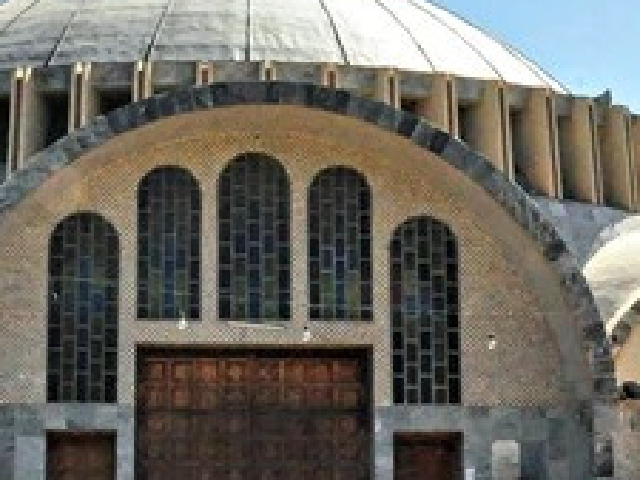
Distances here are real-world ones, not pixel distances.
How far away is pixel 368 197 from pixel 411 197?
0.63 meters

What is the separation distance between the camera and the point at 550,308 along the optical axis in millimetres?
23960

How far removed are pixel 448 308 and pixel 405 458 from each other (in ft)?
7.48

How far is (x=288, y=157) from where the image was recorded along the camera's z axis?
79.1 feet

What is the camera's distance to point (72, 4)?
29.8 metres

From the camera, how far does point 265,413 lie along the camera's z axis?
2368 cm

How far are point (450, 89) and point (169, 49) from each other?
15.9 feet

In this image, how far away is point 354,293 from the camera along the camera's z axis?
2393cm

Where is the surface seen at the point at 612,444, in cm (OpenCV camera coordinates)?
(399, 279, 2270)

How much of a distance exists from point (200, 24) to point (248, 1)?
137 centimetres

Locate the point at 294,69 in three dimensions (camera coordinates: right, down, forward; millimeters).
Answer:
(-425, -2817, 26963)

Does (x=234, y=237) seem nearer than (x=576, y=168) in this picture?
Yes

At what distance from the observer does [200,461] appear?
23.4 m

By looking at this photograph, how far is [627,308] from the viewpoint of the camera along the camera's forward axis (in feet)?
80.7

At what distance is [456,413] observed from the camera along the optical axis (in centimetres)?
2376

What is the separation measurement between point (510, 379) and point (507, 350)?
416 mm

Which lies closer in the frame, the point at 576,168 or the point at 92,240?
the point at 92,240

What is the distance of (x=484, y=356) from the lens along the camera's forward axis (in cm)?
2402

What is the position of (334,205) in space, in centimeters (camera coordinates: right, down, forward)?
(21, -50, 2418)

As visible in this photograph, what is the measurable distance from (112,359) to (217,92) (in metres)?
4.13
